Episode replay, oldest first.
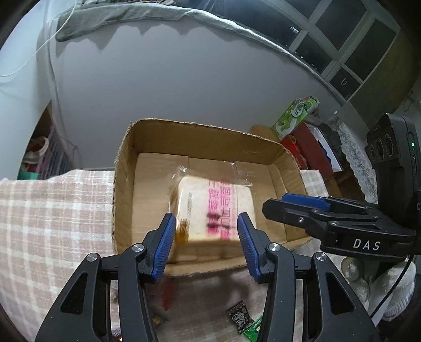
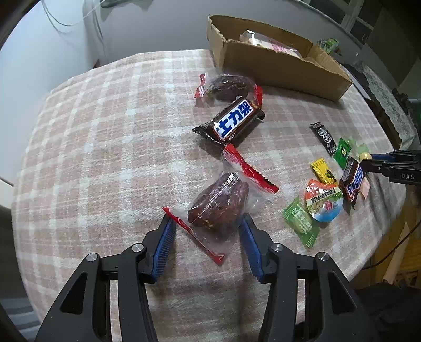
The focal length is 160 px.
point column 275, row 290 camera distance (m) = 0.048
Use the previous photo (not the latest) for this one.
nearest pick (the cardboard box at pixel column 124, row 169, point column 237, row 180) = cardboard box at pixel column 124, row 169
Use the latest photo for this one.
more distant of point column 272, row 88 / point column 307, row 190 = point column 272, row 88
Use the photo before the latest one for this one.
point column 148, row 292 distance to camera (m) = 0.130
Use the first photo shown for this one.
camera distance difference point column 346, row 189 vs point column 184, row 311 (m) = 0.949
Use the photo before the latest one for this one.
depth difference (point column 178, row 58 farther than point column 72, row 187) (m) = 0.257
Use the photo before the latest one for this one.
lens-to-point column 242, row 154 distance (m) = 0.266
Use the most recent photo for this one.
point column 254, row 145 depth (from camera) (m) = 0.157
